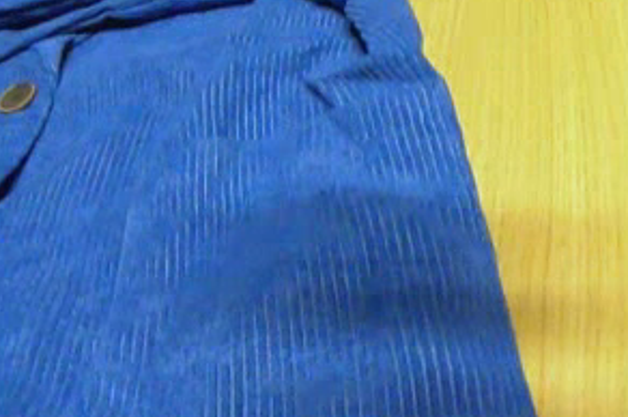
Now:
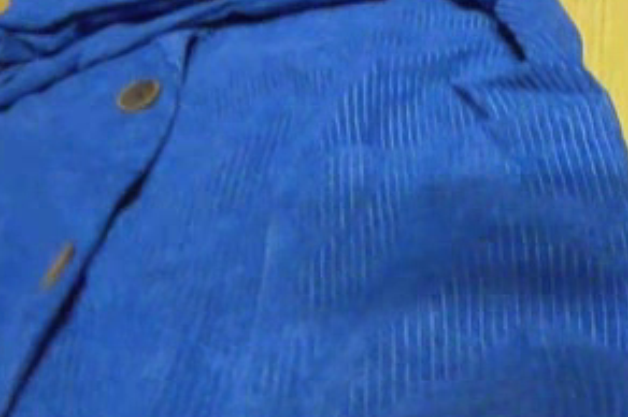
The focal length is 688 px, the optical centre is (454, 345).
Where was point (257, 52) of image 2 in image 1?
[127, 55]
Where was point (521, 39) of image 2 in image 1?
[365, 35]
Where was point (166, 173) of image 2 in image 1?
[37, 168]
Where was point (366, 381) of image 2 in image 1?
[212, 344]
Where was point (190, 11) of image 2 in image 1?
[68, 17]
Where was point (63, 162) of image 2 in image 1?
out of view
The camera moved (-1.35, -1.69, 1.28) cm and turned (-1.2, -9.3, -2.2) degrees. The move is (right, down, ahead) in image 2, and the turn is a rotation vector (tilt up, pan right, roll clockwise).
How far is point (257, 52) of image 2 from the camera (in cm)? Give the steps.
In image 1: (127, 55)
Lens distortion: too large to triangulate
Estimated depth: about 27.8 cm
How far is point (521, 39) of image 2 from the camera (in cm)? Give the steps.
In image 1: (365, 35)
Lens distortion: too large to triangulate
Estimated depth: about 24.0 cm
